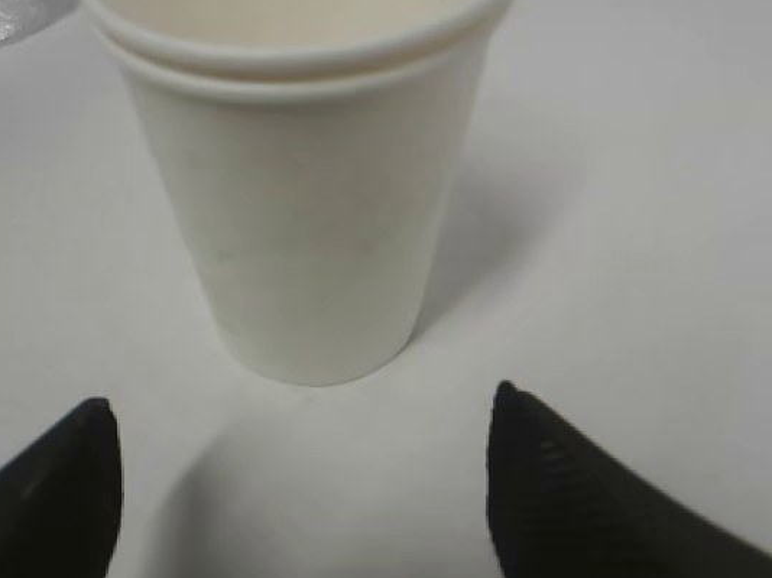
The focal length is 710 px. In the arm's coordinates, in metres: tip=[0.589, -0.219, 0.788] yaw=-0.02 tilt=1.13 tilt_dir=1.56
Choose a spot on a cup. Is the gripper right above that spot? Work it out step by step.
Cup: pixel (312, 247)
Going straight down, the gripper lands at: (305, 509)
Gap right in the picture: about 0.001 m
Gap up in the picture: about 0.029 m
Picture right, in the arm's axes = (cos(yaw), sin(yaw)) = (cos(-0.02), sin(-0.02)) = (1.000, -0.020)
Picture up, in the arm's axes = (-sin(yaw), cos(yaw)) = (0.020, 1.000)
Move = gap right * picture right + gap up * picture up = 0.001 * (1.000, -0.020) + 0.029 * (0.020, 1.000) = (0.002, 0.029) m
Goal = tip + move = (0.589, -0.219) + (0.002, 0.029) = (0.591, -0.190) m
Length of the move = sqrt(0.002^2 + 0.029^2) = 0.029 m
Lined up (within 0.02 m)? 0.029 >= 0.02, so no
